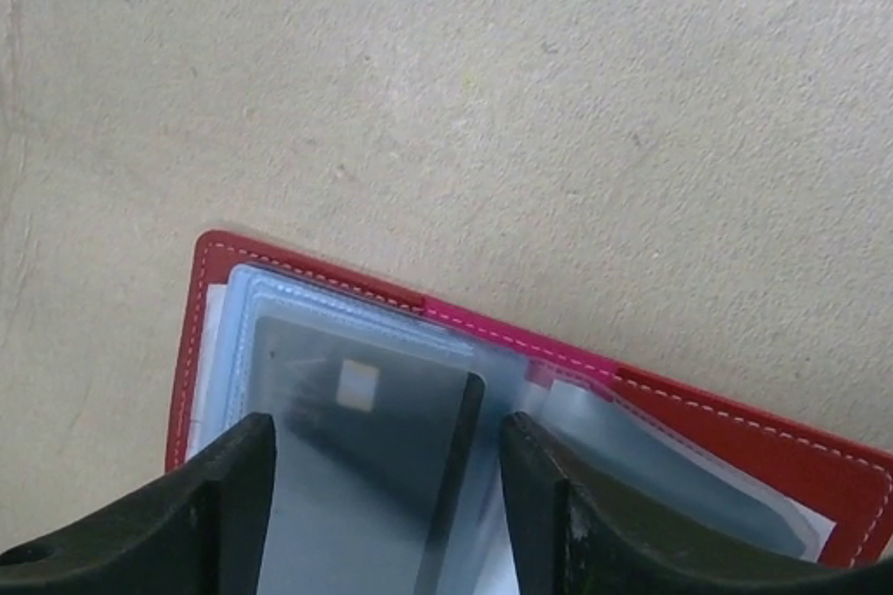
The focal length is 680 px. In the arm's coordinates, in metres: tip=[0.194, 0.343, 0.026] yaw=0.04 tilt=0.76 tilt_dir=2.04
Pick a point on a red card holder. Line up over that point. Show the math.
Red card holder: pixel (860, 486)
Where the gripper would land: (393, 423)
Error right in the picture: about 0.093 m
Error up in the picture: about -0.007 m
Picture right, in the arm's axes = (cos(yaw), sin(yaw)) = (cos(0.04), sin(0.04)) = (0.999, 0.040)
Picture up, in the arm's axes = (-sin(yaw), cos(yaw)) = (-0.040, 0.999)
Move = error right * picture right + error up * picture up = 0.093 * (0.999, 0.040) + (-0.007) * (-0.040, 0.999) = (0.093, -0.003) m
Goal = tip + move = (0.194, 0.343) + (0.093, -0.003) = (0.287, 0.340) m
Distance to move = sqrt(0.093^2 + (-0.003)^2) = 0.093 m
Lined up before the move (within 0.02 m)? 0.093 >= 0.02, so no
